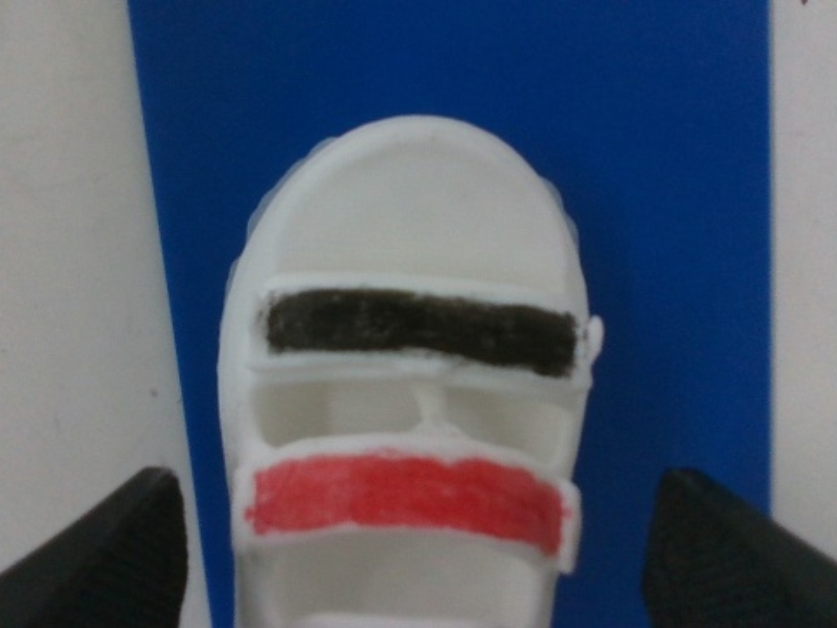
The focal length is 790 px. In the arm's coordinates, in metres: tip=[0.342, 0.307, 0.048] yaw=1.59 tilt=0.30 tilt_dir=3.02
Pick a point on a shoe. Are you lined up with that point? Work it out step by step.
Shoe: pixel (422, 531)
Spot straight below the gripper: (422, 522)
Gap right in the image ≈ -0.002 m
Gap up in the image ≈ 0.004 m
Image right, in the arm's axes = (cos(yaw), sin(yaw)) = (cos(1.59), sin(1.59)) = (-0.019, 1.000)
Image up, in the arm's axes = (-sin(yaw), cos(yaw)) = (-1.000, -0.019)
Move = gap right × image right + gap up × image up = -0.002 × (-0.019, 1.000) + 0.004 × (-1.000, -0.019) = (-0.004, -0.002) m
Goal = tip + move = (0.342, 0.307) + (-0.004, -0.002) = (0.338, 0.305) m
Distance to move = √((-0.004)² + (-0.002)²) = 0.004 m
Lined up (within 0.02 m)? 0.004 < 0.02, so yes
